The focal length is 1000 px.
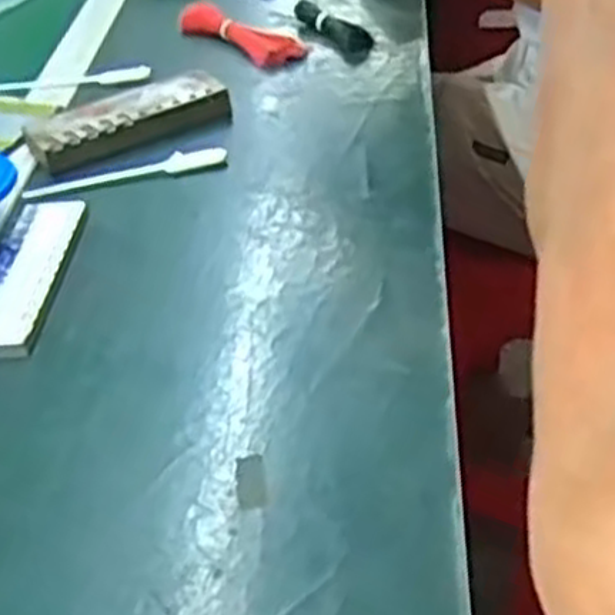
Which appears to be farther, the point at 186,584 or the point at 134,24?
the point at 134,24

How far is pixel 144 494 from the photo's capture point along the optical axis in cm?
48.6

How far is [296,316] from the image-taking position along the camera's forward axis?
0.580 metres

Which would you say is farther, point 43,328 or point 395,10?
point 395,10

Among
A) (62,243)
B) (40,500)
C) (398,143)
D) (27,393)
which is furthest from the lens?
(398,143)

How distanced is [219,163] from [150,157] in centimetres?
5.0

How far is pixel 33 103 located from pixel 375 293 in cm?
37.2

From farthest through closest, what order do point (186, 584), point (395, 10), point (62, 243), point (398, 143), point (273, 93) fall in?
1. point (395, 10)
2. point (273, 93)
3. point (398, 143)
4. point (62, 243)
5. point (186, 584)

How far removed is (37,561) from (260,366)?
0.501ft

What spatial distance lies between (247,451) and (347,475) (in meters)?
0.054

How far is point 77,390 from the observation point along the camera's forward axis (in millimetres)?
550

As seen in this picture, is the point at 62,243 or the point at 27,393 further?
the point at 62,243

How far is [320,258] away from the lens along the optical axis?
0.620m

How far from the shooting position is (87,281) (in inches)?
24.68

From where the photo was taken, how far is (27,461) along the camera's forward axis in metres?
0.509

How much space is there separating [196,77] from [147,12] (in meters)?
0.220

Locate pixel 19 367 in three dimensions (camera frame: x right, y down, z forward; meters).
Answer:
(-0.157, 0.033, 0.570)

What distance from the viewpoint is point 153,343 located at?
1.906ft

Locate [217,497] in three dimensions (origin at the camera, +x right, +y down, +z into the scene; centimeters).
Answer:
(-4.2, 9.0, 47.7)

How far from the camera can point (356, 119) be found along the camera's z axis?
2.483 feet

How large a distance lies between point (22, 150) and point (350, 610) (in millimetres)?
481

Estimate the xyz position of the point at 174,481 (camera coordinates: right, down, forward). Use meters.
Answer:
(-0.063, 0.084, 0.489)

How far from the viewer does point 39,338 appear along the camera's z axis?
1.927ft
